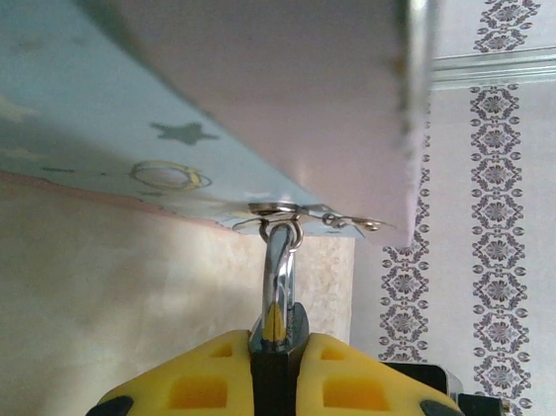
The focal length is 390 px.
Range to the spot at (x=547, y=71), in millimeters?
613 mm.
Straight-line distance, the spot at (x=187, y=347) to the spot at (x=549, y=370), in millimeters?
579 mm.
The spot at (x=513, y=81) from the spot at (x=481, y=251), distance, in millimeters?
286 mm.
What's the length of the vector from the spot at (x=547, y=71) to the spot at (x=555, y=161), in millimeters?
146 mm.
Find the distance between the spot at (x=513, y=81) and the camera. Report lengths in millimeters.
635 mm.
